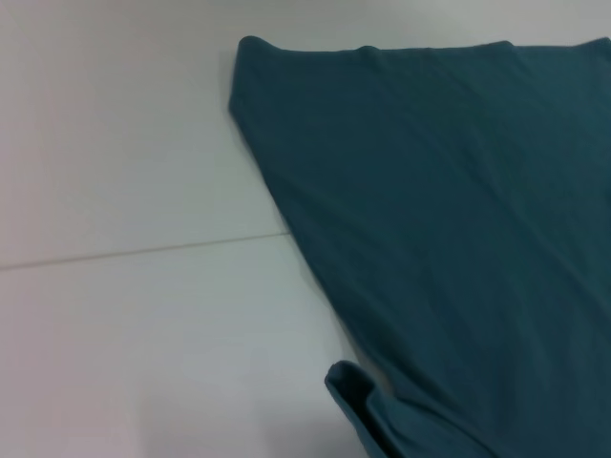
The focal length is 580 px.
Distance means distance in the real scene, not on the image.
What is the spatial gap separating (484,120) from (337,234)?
9.28 inches

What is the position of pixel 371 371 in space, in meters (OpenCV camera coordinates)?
(0.039, 0.074, 0.309)

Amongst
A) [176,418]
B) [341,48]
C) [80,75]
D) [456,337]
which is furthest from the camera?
[341,48]

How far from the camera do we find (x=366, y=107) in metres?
0.528

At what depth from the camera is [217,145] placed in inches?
18.02

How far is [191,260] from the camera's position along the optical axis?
13.95 inches

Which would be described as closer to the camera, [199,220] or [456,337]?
[456,337]

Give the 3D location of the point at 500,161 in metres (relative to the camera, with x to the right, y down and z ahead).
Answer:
(0.167, -0.059, 0.485)

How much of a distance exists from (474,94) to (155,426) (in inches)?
17.84

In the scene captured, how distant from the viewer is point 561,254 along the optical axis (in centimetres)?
40.0

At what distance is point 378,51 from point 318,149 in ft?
0.698

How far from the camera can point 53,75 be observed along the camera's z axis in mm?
505

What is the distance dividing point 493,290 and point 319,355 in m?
0.124

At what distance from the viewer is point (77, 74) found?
0.511 meters

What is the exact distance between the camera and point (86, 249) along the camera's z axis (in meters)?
0.351

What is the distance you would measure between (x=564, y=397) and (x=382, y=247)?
0.447 feet

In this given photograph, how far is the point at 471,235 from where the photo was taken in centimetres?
40.3

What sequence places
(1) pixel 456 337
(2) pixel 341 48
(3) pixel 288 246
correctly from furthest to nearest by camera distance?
(2) pixel 341 48, (3) pixel 288 246, (1) pixel 456 337

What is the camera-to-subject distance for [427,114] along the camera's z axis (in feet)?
1.750

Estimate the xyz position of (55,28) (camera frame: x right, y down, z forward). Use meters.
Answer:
(-0.236, -0.199, 0.571)

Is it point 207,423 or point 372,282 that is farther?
point 372,282

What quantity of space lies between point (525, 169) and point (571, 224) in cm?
7.2
